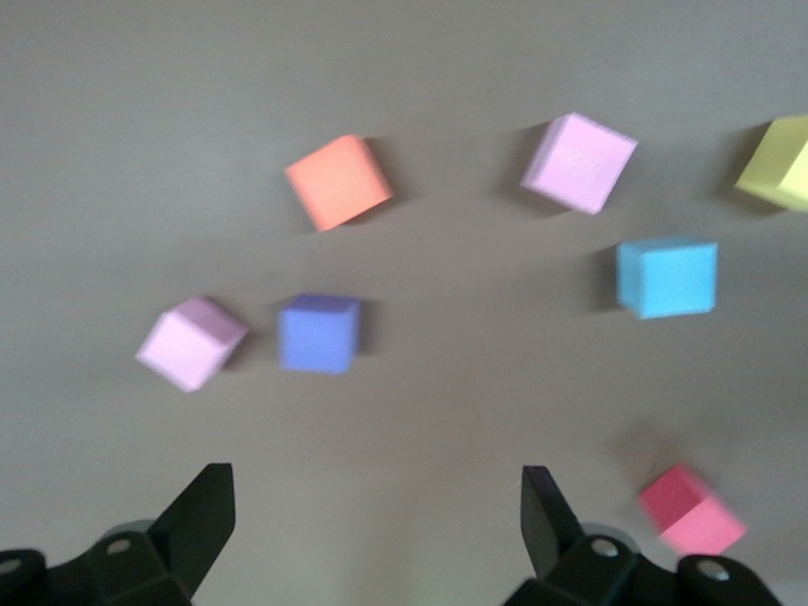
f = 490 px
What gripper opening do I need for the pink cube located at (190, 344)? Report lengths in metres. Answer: Approx. 0.073 m.
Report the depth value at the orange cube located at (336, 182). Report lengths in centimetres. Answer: Approx. 41.7 cm.
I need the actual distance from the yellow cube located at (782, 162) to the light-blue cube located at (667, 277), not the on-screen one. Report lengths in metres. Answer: Approx. 0.131 m.
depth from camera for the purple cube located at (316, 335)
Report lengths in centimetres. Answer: Approx. 45.7 cm.
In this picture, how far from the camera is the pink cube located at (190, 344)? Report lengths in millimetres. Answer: Approx. 467 mm.
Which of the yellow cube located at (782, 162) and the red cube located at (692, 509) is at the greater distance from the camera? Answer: The red cube.
